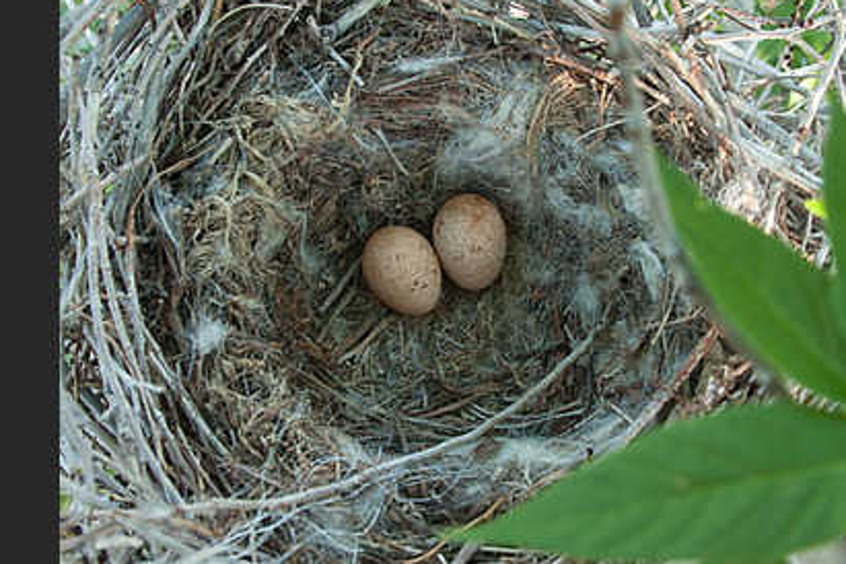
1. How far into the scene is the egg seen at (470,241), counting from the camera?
50.2 cm
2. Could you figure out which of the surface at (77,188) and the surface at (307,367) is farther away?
the surface at (307,367)
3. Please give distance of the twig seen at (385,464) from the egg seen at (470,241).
12.1 cm
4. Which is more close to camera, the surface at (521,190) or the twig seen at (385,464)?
the twig seen at (385,464)
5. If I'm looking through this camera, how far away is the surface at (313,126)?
47.0 cm
